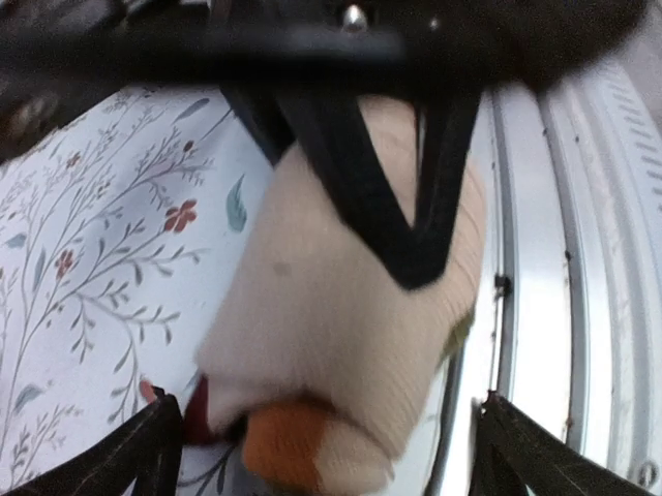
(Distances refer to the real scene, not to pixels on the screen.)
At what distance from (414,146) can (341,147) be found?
22mm

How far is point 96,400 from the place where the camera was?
11.0 centimetres

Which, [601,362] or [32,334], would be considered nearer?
[601,362]

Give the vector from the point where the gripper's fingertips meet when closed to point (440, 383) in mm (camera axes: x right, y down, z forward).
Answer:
(35, -7, 8)

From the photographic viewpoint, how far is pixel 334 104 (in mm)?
70

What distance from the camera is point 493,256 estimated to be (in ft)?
0.397

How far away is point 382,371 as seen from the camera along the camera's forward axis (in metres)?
0.064

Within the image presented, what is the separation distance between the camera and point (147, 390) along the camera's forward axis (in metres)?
0.111

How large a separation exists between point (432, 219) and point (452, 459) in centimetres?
7.3

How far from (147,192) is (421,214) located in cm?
14.2

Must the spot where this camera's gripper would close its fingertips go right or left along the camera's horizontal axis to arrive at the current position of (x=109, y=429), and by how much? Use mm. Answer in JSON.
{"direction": "left", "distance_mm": 84}

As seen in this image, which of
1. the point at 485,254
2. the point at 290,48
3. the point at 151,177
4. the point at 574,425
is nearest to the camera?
the point at 290,48

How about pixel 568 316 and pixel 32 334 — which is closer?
pixel 568 316

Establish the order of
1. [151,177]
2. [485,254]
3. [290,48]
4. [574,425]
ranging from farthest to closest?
[151,177] → [485,254] → [574,425] → [290,48]

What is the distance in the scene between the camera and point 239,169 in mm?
160

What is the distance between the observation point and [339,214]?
7.6 cm

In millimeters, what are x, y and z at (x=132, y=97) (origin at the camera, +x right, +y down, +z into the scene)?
(-145, -108, 220)

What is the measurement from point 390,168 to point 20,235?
0.230 meters

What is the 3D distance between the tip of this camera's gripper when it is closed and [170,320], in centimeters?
7.2

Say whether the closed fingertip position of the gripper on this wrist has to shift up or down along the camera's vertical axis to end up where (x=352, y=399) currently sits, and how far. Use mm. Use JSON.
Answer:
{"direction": "up", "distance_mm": 23}

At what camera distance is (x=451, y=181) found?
79 mm

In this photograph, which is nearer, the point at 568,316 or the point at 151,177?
the point at 568,316

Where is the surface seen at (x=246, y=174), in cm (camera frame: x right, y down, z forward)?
(-3.7, -3.2, 15.8)

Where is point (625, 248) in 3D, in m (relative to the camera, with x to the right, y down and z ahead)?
(0.124, 0.002, 0.111)

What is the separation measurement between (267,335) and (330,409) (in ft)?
0.061

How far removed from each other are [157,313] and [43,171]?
0.176 m

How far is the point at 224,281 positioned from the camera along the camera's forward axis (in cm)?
13.1
